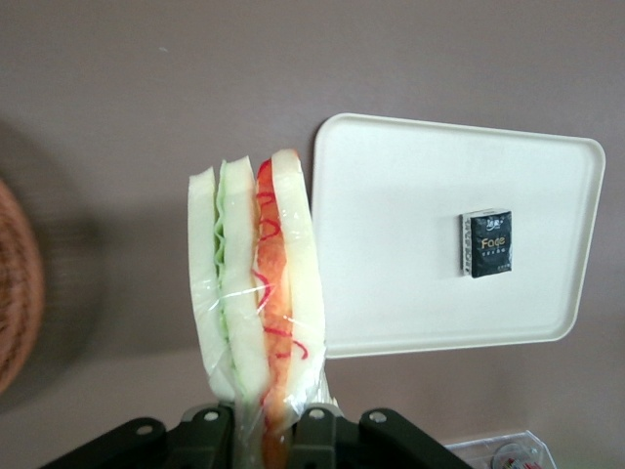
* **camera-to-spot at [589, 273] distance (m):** 0.513
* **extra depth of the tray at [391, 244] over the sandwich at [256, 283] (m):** 0.304
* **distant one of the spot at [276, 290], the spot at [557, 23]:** spot at [557, 23]
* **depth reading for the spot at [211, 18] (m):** 0.349
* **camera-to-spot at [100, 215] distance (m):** 0.353
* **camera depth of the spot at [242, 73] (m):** 0.363
